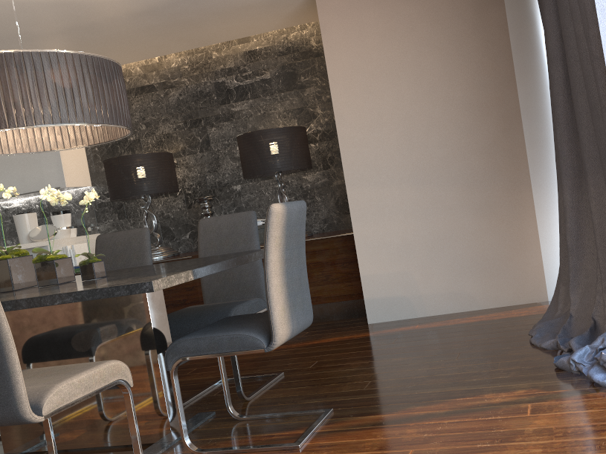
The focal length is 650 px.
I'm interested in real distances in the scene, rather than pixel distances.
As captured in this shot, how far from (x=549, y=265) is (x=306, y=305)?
236 centimetres

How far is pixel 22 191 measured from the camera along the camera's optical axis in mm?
6669

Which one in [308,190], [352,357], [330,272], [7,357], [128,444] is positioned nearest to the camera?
[7,357]

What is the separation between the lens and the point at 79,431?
123 inches

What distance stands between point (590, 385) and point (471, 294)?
2038 mm

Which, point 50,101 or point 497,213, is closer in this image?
point 50,101

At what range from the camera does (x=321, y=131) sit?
591 cm

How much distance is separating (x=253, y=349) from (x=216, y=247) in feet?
4.42

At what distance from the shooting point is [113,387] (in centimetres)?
262

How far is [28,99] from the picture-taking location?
9.13 ft

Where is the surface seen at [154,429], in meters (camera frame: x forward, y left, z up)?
(2.99, 0.64, -0.89)

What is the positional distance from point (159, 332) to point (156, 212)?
3722 millimetres

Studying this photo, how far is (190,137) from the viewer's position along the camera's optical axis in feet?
20.9

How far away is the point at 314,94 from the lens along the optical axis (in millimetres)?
5908

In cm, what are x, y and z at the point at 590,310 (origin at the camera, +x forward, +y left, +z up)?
(332, -153, -45)

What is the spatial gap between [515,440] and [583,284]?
1.51 m

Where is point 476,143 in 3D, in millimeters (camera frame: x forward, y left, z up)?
(4567, -1236, 604)

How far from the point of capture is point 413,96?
15.3 feet

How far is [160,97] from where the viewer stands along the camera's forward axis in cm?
646

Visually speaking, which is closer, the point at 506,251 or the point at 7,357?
the point at 7,357

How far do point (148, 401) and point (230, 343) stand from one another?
23.3 inches

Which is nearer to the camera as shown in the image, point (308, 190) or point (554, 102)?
point (554, 102)

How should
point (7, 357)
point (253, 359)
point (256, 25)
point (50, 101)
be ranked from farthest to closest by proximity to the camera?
point (256, 25) → point (253, 359) → point (50, 101) → point (7, 357)
